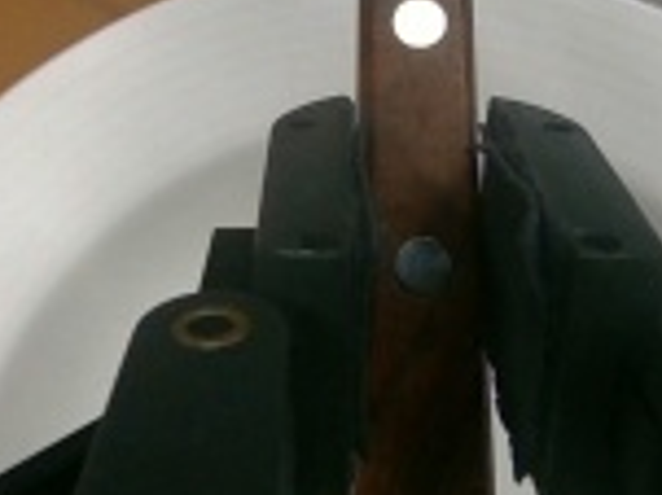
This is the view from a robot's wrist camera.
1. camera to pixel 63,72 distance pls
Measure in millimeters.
~173 mm
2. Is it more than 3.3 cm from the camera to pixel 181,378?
Yes
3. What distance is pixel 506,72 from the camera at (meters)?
~0.173 m
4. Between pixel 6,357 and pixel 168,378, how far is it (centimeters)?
~11.3 cm
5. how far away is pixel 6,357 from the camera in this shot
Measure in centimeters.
~17.1 cm
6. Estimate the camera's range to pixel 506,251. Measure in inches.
~3.5 in
